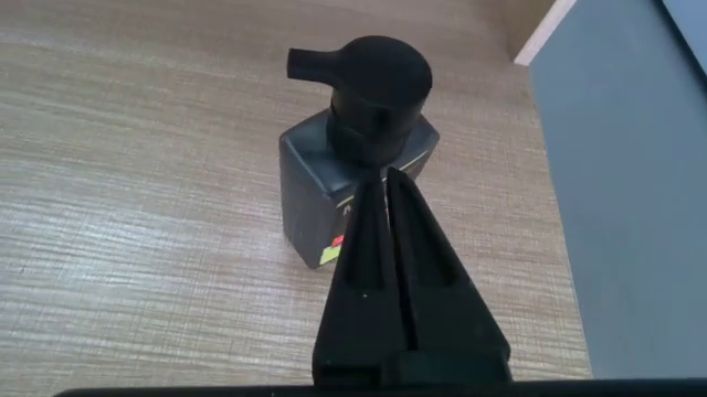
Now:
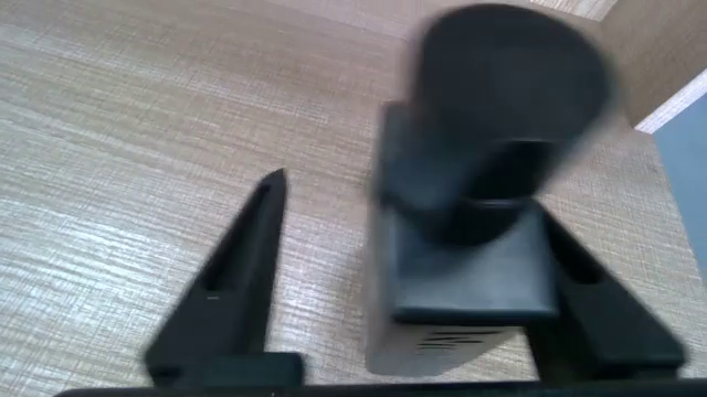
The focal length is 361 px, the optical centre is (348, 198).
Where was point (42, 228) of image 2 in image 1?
[48, 179]
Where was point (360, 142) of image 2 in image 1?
[287, 93]
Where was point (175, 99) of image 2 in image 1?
[133, 73]
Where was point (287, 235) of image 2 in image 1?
[234, 167]
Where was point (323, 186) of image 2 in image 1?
[259, 130]
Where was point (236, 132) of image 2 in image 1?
[187, 95]
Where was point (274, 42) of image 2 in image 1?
[210, 17]
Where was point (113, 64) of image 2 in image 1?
[76, 48]
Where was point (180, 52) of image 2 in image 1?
[131, 33]
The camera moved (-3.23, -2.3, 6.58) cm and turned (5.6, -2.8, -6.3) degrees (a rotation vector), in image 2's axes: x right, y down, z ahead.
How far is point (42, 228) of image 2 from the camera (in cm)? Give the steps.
In image 1: (48, 179)
Lens distortion: small
Corrected for the turn = (48, 179) rotated by (-5.6, 2.8, 6.3) degrees = (80, 184)
Disparity in y = 184 - 228 = -44 px
Pixels from centre = 184 - 198 = -14 px
Depth = (focal length * move down - pixels from centre * move ahead) / disparity = (361 * (-2.3) - (-14) * 6.58) / (-44) = (-830.3 - (-92.12)) / (-44) = -738.18 / (-44) = 16.8 cm
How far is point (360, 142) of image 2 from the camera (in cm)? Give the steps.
In image 1: (287, 93)
Lens distortion: small
Corrected for the turn = (287, 93) rotated by (-5.6, 2.8, 6.3) degrees = (316, 126)
Disparity in x = 316 - 360 = -44 px
Pixels from centre = 316 - 348 = -32 px
Depth = (focal length * move right - pixels from centre * move ahead) / disparity = (361 * (-3.23) - (-32) * 6.58) / (-44) = (-1166.03 - (-210.56)) / (-44) = -955.47 / (-44) = 21.7 cm
